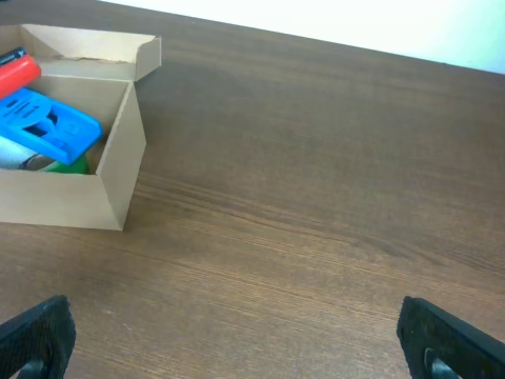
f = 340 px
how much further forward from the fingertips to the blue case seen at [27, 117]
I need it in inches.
10.1 inches.

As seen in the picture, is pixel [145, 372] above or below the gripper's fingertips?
Below.

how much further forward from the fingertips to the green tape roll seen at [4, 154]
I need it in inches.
10.3 inches.

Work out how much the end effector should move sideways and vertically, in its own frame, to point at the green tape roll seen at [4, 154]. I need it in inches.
9.7 inches left / 1.7 inches down.

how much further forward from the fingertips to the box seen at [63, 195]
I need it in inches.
8.5 inches.

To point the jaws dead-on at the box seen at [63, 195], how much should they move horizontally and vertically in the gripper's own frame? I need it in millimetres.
166 millimetres left / 68 millimetres down.

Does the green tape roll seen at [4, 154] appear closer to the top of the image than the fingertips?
Yes.

